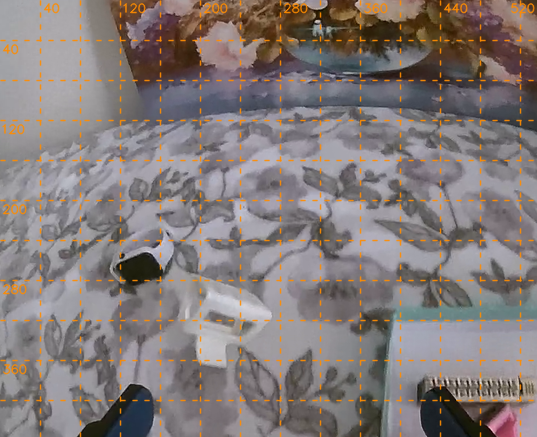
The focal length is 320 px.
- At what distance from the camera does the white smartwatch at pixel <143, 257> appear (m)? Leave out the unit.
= 0.247
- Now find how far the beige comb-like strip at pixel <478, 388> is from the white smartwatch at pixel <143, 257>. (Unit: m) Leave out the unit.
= 0.255
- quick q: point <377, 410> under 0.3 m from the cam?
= Yes
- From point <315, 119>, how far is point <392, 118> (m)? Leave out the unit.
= 0.091
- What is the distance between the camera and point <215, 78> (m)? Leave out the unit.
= 0.402
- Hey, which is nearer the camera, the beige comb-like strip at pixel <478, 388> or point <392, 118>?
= beige comb-like strip at pixel <478, 388>
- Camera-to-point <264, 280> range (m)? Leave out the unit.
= 0.238
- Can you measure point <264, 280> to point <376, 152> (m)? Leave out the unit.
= 0.179
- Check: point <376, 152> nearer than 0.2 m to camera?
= No
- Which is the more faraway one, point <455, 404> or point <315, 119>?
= point <315, 119>
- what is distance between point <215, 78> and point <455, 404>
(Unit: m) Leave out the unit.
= 0.429
